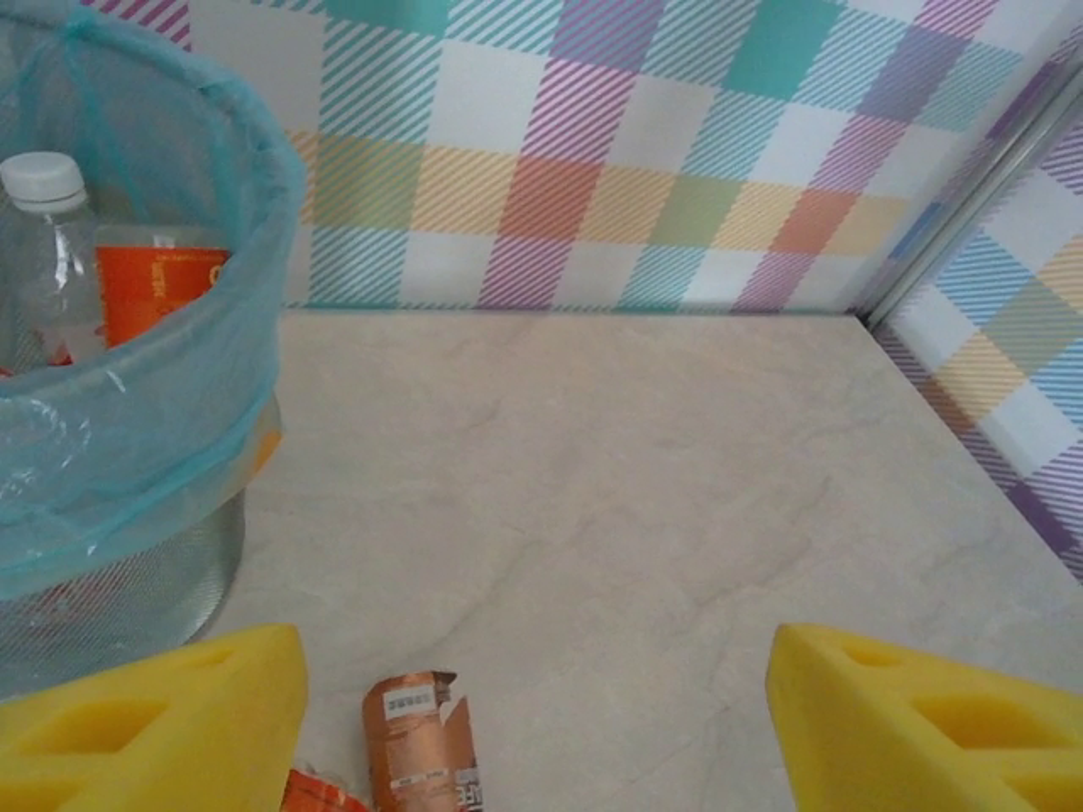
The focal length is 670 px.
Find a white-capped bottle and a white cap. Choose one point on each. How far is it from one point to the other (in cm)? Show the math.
White-capped bottle: pixel (51, 252), depth ≈ 33.5 cm
White cap: pixel (43, 181), depth ≈ 31.2 cm
Gap in the image plane ≈ 3.1 cm
Depth gap = 33.5 − 31.2 = 2.3 cm
Straight-line distance = √(gap in the image plane² + depth gap²) = √(3.1² + 2.3²) = 3.9 cm
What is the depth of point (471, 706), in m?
0.432
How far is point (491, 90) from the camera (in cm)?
54.6
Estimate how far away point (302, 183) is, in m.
0.278
